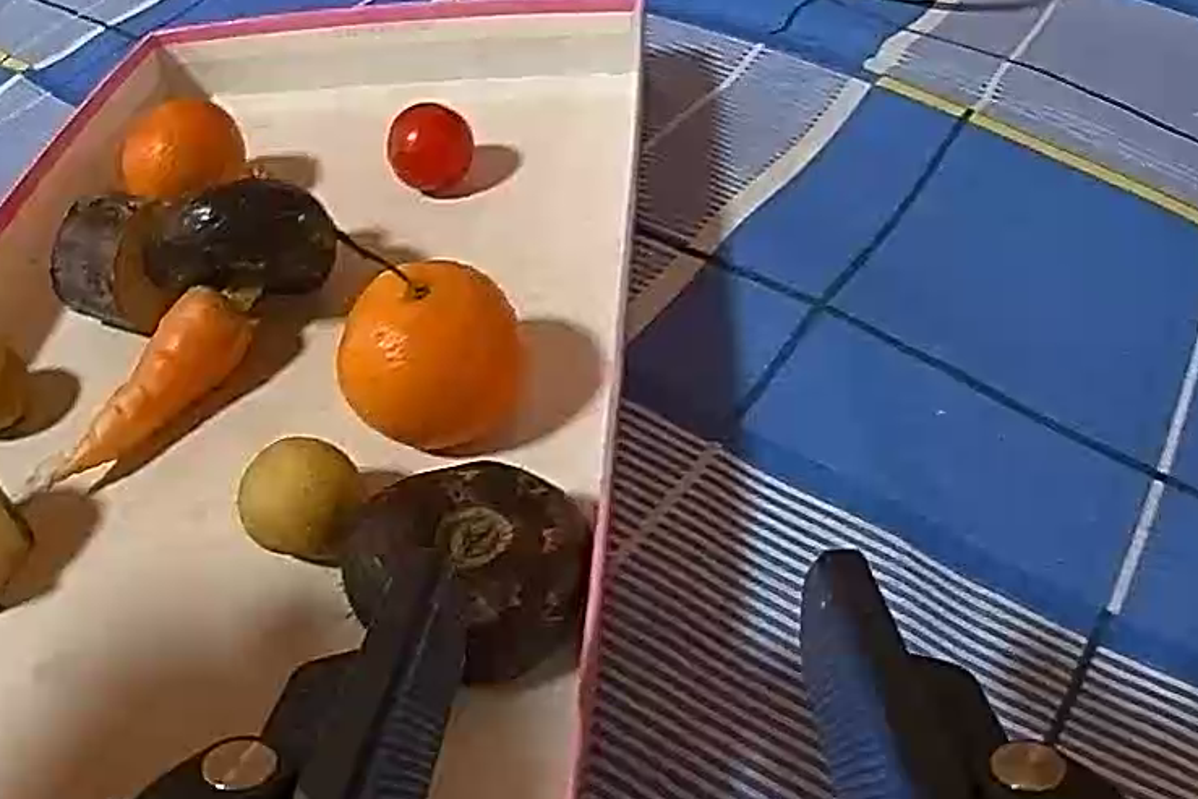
<question>will need to grip the orange @ (430,357), how wide is it
No need to be exact.</question>
<answer>Around 0.04 m.</answer>
<question>If you measured from the camera, would the pink-rimmed tray @ (151,636) or the cherry tomato @ (430,138) be closer?</question>
<answer>The pink-rimmed tray.</answer>
